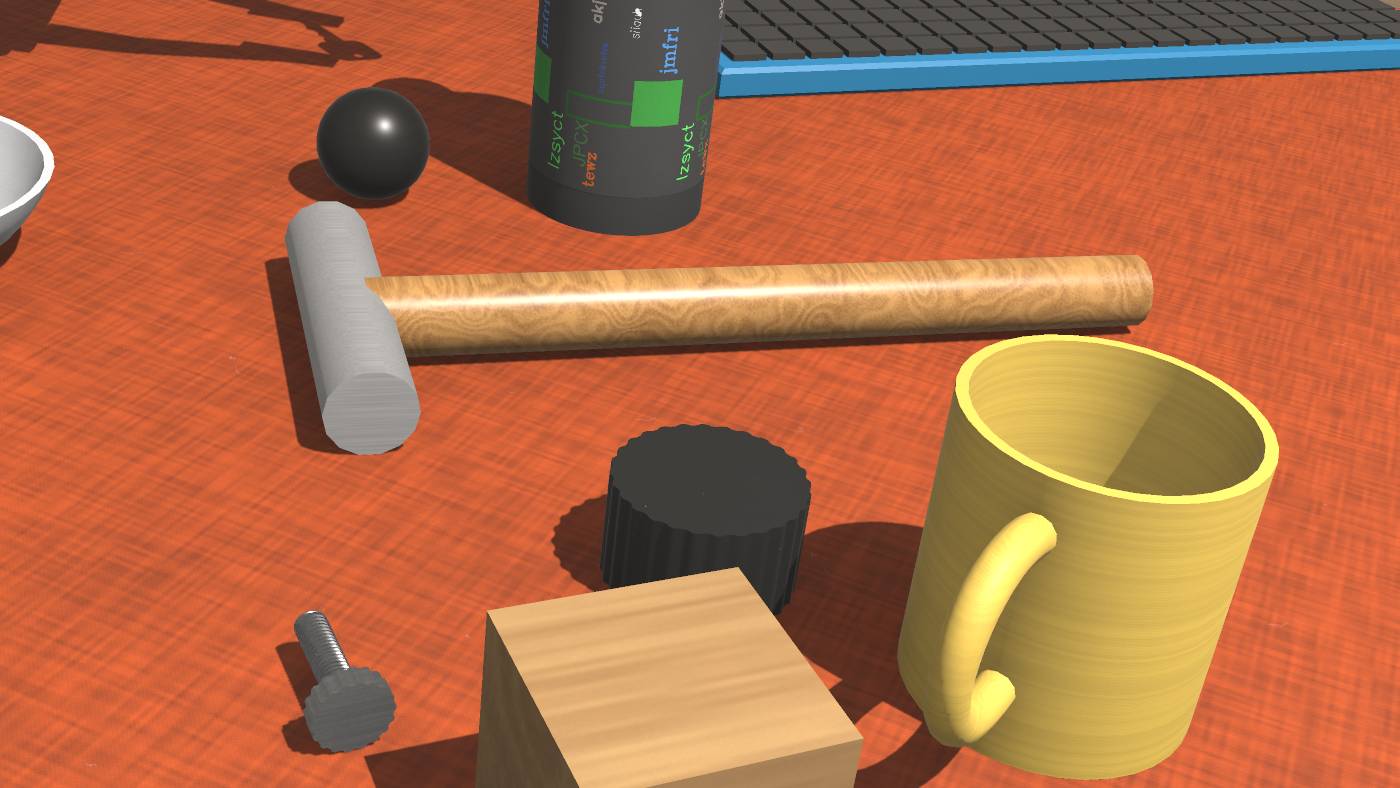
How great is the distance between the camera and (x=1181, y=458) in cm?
42.5

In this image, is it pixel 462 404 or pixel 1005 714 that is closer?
pixel 1005 714

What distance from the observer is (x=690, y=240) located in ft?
2.062

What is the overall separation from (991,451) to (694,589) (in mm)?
73

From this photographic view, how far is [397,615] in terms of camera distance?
0.424 m

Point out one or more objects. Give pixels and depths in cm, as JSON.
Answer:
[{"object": "ball", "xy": [373, 143], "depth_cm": 60.1}, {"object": "bolt", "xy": [341, 691], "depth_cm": 37.2}]

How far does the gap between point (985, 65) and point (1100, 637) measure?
0.469m

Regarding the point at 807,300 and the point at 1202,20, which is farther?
the point at 1202,20

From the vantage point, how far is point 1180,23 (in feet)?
2.872

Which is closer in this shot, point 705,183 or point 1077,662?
point 1077,662

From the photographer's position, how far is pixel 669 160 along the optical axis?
0.616 meters

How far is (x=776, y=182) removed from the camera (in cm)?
68.3

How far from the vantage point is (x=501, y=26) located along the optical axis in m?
0.804

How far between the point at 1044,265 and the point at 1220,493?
0.736 feet

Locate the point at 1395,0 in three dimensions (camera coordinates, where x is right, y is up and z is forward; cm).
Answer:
(167.6, 94.8, 418.6)

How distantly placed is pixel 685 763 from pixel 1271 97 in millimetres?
639

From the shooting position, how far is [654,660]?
33.4 centimetres

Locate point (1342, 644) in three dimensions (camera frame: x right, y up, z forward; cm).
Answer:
(17.0, -6.6, 46.0)
